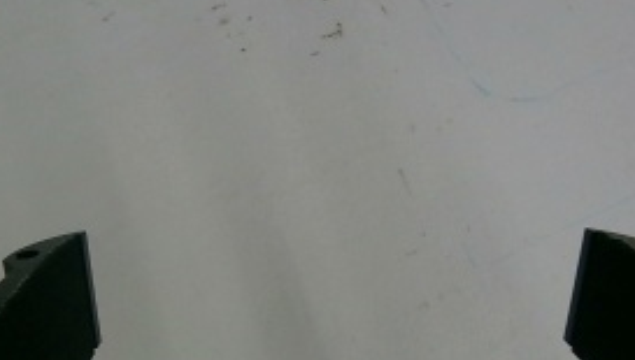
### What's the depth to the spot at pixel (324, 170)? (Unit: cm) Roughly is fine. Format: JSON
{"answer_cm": 28}

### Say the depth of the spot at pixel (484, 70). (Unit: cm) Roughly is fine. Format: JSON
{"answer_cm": 31}

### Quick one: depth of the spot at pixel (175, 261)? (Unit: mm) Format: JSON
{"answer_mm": 253}

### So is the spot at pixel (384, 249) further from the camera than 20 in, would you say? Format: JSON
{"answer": false}

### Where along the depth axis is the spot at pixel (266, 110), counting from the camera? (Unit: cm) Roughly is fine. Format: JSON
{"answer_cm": 28}

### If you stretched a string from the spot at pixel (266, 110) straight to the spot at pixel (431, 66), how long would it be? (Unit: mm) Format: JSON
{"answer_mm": 99}

